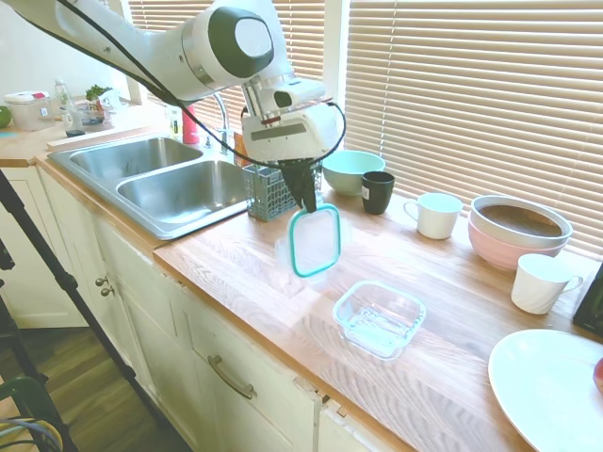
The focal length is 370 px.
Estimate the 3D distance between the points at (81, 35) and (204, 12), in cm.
14.0
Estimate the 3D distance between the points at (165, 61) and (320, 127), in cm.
22.2
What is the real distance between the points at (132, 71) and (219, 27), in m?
0.133
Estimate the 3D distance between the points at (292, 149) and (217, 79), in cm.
15.9
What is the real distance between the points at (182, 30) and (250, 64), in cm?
9.4
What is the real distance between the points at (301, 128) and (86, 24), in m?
0.287
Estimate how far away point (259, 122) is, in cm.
61.1
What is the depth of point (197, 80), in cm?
48.2
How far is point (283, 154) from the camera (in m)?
0.608
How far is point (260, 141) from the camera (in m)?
0.634
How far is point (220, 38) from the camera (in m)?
0.437
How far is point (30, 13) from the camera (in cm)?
33.9
